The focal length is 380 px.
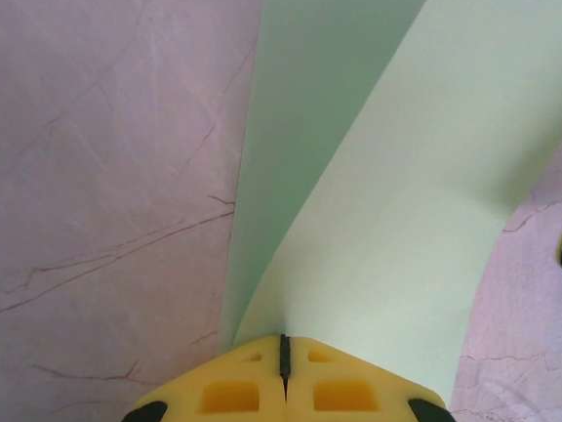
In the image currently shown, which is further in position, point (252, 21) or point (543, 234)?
point (543, 234)

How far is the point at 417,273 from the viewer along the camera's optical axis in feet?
0.38

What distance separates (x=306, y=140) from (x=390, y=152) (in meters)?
0.03

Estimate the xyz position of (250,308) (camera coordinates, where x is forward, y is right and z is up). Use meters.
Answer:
(0.086, -0.007, -0.022)

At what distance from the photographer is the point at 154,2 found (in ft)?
0.21

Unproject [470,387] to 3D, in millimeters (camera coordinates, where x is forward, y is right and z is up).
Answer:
(156, 79, -73)

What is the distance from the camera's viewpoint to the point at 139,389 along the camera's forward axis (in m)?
0.08

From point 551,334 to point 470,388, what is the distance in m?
0.07

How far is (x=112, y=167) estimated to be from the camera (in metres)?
0.07

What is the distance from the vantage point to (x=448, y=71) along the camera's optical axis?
4.14 inches

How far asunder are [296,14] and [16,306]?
7.4 centimetres

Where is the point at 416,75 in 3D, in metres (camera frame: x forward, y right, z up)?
(0.099, 0.035, 0.035)

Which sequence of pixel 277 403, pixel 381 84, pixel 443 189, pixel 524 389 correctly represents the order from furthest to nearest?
pixel 524 389
pixel 443 189
pixel 381 84
pixel 277 403

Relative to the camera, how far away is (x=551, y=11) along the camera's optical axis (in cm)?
13.0

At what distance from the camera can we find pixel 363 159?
0.10 m

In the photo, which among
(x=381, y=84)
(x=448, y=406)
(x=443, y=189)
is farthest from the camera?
(x=448, y=406)

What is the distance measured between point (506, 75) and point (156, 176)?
0.376 feet

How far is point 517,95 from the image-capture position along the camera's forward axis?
5.04 inches

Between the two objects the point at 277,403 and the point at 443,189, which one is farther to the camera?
the point at 443,189

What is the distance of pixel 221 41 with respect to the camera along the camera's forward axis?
71 millimetres

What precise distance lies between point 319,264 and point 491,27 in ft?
0.29
